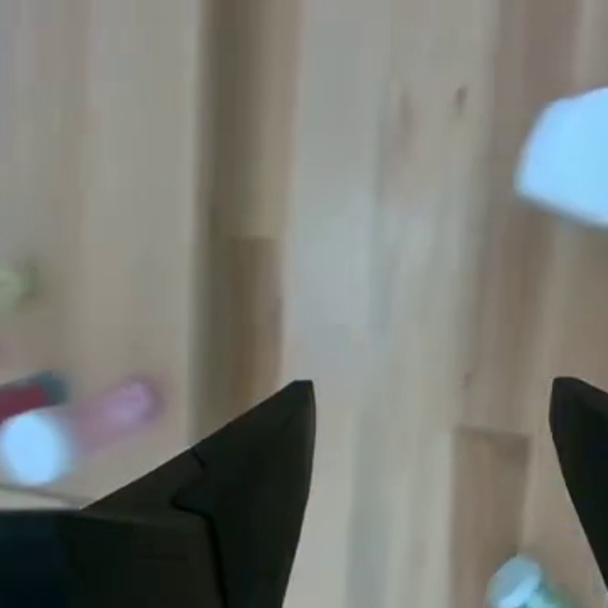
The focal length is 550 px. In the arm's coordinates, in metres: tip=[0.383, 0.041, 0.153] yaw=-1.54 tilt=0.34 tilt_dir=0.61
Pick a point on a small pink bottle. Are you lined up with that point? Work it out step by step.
Small pink bottle: at (48, 438)
Going straight down, the gripper lands at: (466, 326)
Error right in the image ≈ -0.141 m
Error up in the image ≈ -0.031 m
Image right, in the arm's axes = (cos(yaw), sin(yaw)) = (cos(-1.54), sin(-1.54)) = (0.031, -1.000)
Image up, in the arm's axes = (-sin(yaw), cos(yaw)) = (1.000, 0.031)
Move = error right × image right + error up × image up = -0.141 × (0.031, -1.000) + (-0.031) × (1.000, 0.031) = (-0.035, 0.140) m
New position = tip + move = (0.383, 0.041) + (-0.035, 0.140) = (0.348, 0.181) m
Length of the move = √((-0.035)² + 0.140²) = 0.144 m
Lined up (within 0.02 m)? 0.144 ≥ 0.02, so no
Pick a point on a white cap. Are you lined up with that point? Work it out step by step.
White cap: at (603, 151)
Going straight down, the gripper lands at: (466, 326)
Error right in the image ≈ 0.046 m
Error up in the image ≈ 0.064 m
Image right, in the arm's axes = (cos(yaw), sin(yaw)) = (cos(-1.54), sin(-1.54)) = (0.031, -1.000)
Image up, in the arm's axes = (-sin(yaw), cos(yaw)) = (1.000, 0.031)
Move = error right × image right + error up × image up = 0.046 × (0.031, -1.000) + 0.064 × (1.000, 0.031) = (0.065, -0.044) m
New position = tip + move = (0.383, 0.041) + (0.065, -0.044) = (0.448, -0.003) m
Length of the move = √(0.065² + (-0.044)²) = 0.078 m
Lined up (within 0.02 m)? 0.078 ≥ 0.02, so no
